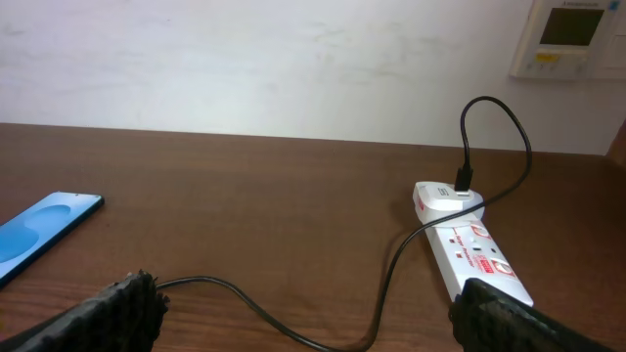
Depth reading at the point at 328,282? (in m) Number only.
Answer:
0.316
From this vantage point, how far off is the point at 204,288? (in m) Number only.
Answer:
0.302
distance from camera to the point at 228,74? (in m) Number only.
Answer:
0.580
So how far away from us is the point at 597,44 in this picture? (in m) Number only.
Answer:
0.517
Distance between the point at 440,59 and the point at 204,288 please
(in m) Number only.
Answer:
0.515
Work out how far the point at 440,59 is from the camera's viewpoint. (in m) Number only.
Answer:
0.550
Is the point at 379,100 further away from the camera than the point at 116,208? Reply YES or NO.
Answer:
YES
